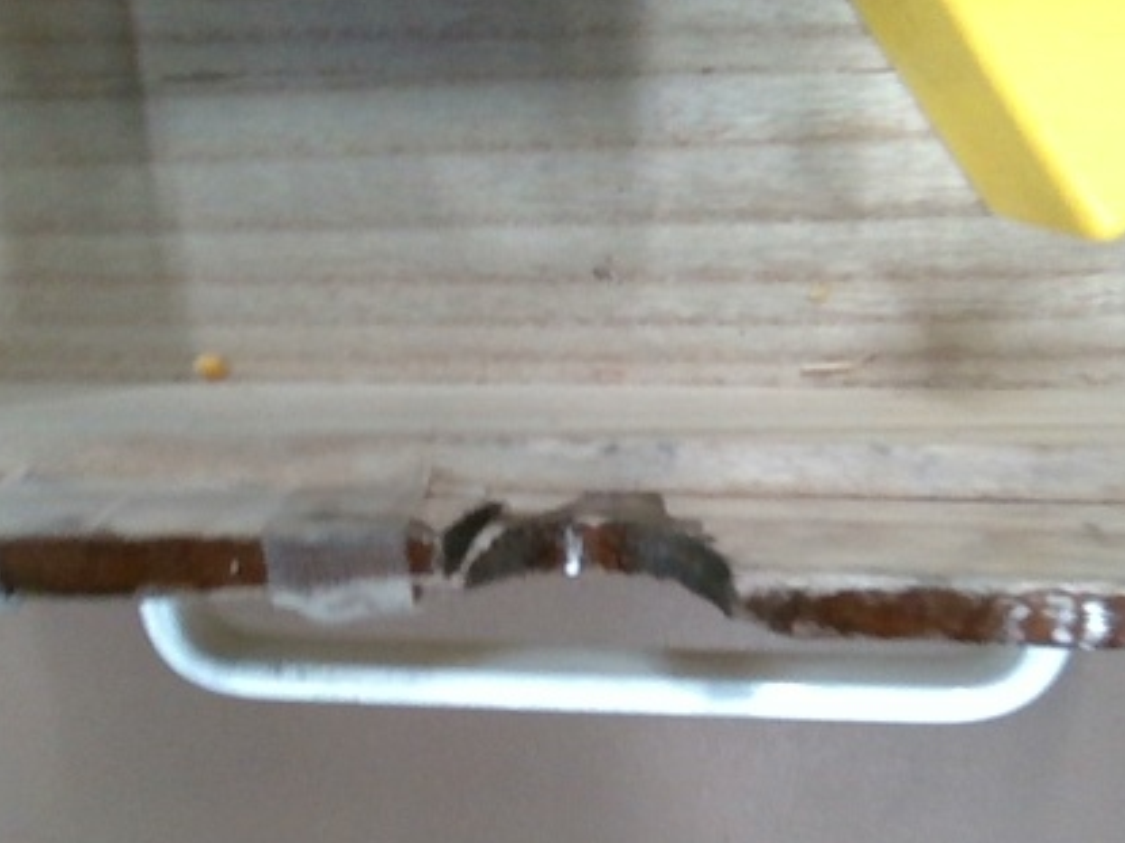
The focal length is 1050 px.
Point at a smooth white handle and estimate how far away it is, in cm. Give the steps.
Location: (849, 684)
Endpoints: (153, 644), (1035, 697)
Apparent size = √((1035 − 153)² + (697 − 644)²) = 884 px
Actual size ≈ 17.0 cm
Depth = focal length × actual size / apparent size = 1050 × 17.0 / 884 = 20.2 cm
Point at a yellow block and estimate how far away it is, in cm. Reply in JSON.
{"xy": [1096, 42], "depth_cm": 12.9}
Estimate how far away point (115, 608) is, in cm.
36.4
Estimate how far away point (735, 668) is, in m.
0.195
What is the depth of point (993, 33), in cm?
13.1
